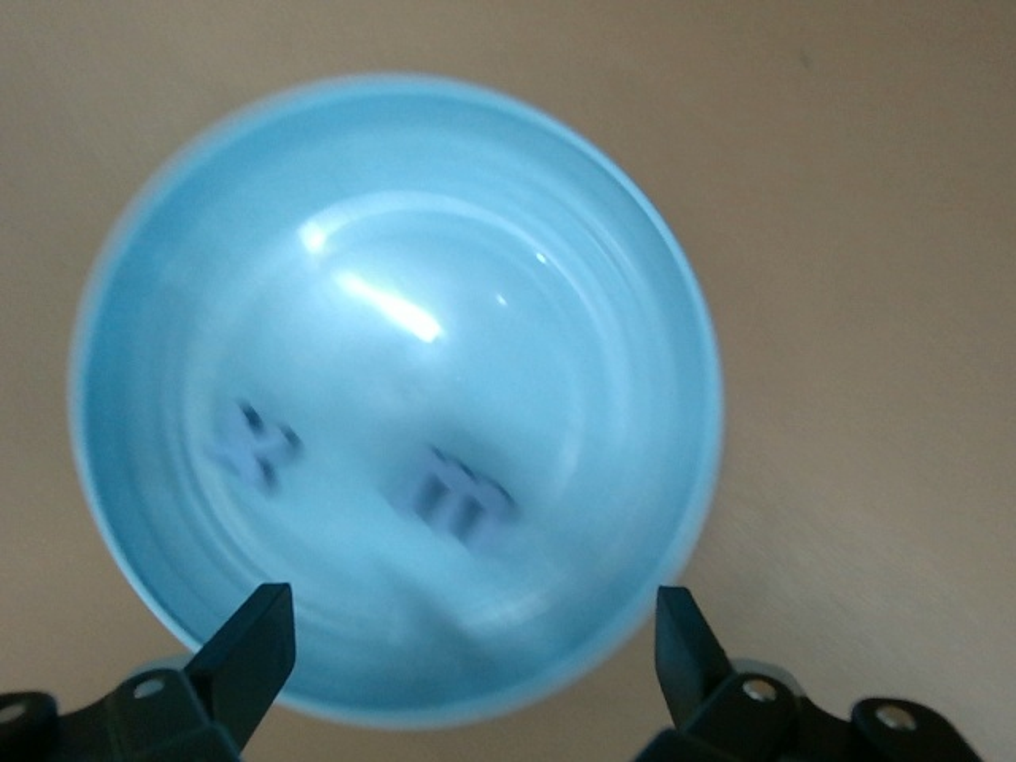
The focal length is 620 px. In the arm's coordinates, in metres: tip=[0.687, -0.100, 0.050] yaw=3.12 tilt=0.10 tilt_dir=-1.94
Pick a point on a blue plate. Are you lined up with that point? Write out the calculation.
Blue plate: pixel (635, 270)
Spot straight below the gripper: (478, 570)
Offset right in the image ≈ 0.054 m
Offset up in the image ≈ 0.100 m
Image right, in the arm's axes = (cos(yaw), sin(yaw)) = (cos(3.12), sin(3.12)) = (-1.000, 0.022)
Image up, in the arm's axes = (-sin(yaw), cos(yaw)) = (-0.022, -1.000)
Move = offset right × image right + offset up × image up = 0.054 × (-1.000, 0.022) + 0.100 × (-0.022, -1.000) = (-0.056, -0.099) m
Goal = tip + move = (0.687, -0.100) + (-0.056, -0.099) = (0.631, -0.199) m
Distance to move = √((-0.056)² + (-0.099)²) = 0.114 m
Lined up (within 0.02 m)? 0.114 ≥ 0.02, so no
